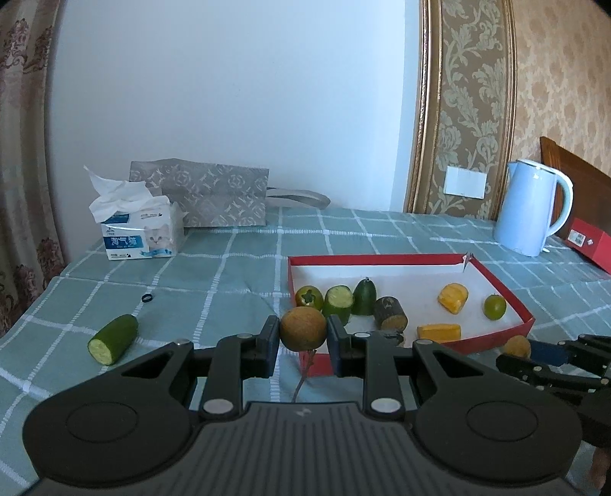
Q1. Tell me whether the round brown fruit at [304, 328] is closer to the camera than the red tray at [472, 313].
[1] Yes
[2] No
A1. [1] Yes

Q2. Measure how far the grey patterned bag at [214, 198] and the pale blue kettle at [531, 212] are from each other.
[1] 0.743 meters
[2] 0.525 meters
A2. [1] 0.743 meters

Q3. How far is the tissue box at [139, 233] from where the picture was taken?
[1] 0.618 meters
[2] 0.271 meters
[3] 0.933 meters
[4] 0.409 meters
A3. [4] 0.409 meters

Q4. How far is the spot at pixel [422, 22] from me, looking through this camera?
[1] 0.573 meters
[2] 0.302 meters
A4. [1] 0.573 meters

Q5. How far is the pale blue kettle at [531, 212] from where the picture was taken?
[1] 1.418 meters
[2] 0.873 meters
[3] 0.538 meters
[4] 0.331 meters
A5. [3] 0.538 meters

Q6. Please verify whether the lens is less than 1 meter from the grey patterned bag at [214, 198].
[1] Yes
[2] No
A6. [1] Yes

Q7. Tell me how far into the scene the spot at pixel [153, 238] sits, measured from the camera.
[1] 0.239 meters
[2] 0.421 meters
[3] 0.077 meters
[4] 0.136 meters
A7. [2] 0.421 meters

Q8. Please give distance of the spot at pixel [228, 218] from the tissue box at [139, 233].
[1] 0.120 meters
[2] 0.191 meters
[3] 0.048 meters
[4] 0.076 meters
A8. [2] 0.191 meters

